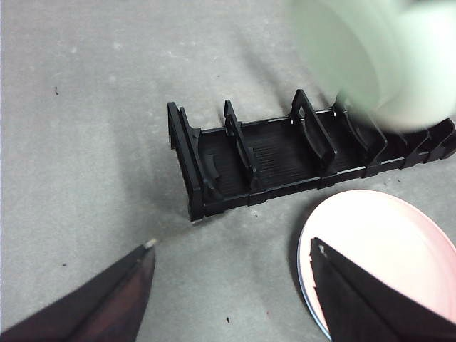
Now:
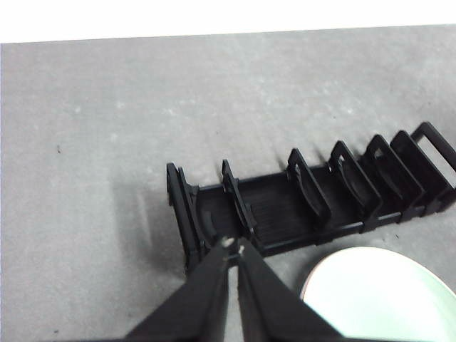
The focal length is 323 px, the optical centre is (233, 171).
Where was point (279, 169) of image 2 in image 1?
[283, 114]
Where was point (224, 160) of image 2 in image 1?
[227, 101]
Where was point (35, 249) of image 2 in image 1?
[39, 189]
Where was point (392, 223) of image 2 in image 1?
[395, 168]
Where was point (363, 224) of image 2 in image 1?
[365, 168]
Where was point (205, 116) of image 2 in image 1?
[206, 59]
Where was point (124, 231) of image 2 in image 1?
[127, 173]
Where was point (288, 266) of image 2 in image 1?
[289, 208]
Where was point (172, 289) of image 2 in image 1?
[175, 227]
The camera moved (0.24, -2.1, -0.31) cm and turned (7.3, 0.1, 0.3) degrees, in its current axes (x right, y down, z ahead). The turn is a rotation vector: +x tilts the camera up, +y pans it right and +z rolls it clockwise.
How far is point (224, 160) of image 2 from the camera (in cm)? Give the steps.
Same point in image 1: (227, 101)
Lens distortion: small
Corrected for the turn = (227, 101) rotated by (-7.3, -0.1, -0.3) degrees = (226, 143)
Parallax in y = 143 - 160 = -17 px
Pixels from centre = 143 - 171 = -28 px
Depth = (focal length * move down - pixels from centre * move ahead) / parallax = (323 * (-2.1) - (-28) * (-0.31)) / (-17) = (-678.3 - 8.68) / (-17) = -686.98 / (-17) = 40.4 cm
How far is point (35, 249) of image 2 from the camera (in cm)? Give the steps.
Same point in image 1: (39, 189)
Lens distortion: small
Corrected for the turn = (39, 189) rotated by (-7.3, -0.1, -0.3) degrees = (35, 232)
Parallax in y = 232 - 249 = -17 px
Pixels from centre = 232 - 171 = 61 px
Depth = (focal length * move down - pixels from centre * move ahead) / parallax = (323 * (-2.1) - 61 * (-0.31)) / (-17) = (-678.3 - (-18.91)) / (-17) = -659.39 / (-17) = 38.8 cm
